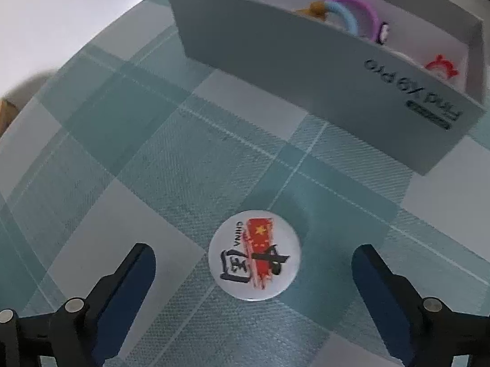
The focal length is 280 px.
Would the round badge at x=254, y=251 make it through a 9 centimetres-wide passage? (yes/no)

yes

From the camera, how far is the round badge at x=254, y=251?

11.8 centimetres

